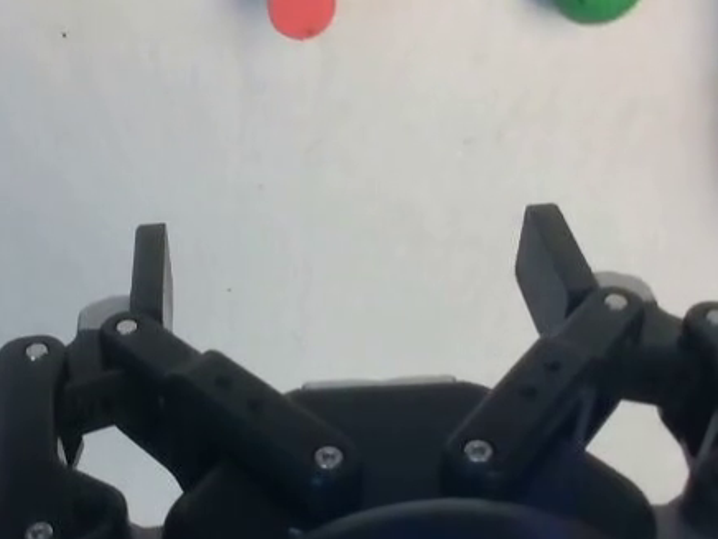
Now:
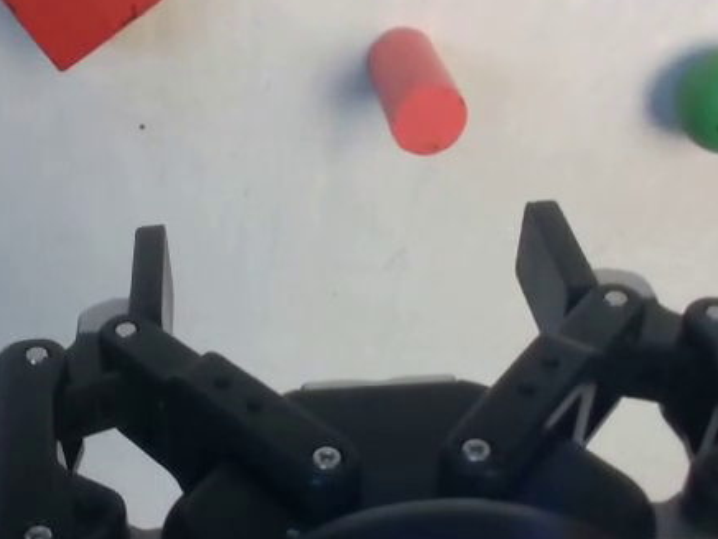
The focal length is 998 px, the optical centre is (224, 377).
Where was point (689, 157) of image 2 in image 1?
[563, 33]
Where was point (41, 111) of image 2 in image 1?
out of view
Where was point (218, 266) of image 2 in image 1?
[149, 163]
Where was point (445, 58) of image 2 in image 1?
out of view
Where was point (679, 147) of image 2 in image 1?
[553, 23]
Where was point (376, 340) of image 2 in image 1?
[304, 227]
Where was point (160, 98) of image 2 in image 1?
[76, 5]
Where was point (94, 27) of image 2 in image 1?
out of view
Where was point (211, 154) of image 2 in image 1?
[129, 56]
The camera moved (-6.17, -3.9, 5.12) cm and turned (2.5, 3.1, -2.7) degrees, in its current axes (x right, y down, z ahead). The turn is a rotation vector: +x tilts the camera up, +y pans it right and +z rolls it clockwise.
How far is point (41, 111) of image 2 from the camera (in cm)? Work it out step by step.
Same point in image 1: out of view, so can't triangulate
Estimated depth ≈ 43.5 cm
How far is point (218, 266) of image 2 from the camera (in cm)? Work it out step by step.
Same point in image 1: (149, 163)
Lens distortion: small
Corrected for the turn = (149, 163) rotated by (-2.5, -3.1, 2.7) degrees = (104, 203)
Parallax in x = 104 − 218 = -114 px
Pixels from centre = 104 − 224 = -120 px
Depth = (focal length × move right − pixels from centre × move ahead) / parallax = (998 × (-6.17) − (-120) × 5.12) / (-114) = (-6157.66 − (-614.4)) / (-114) = -5543.26 / (-114) = 48.6 cm
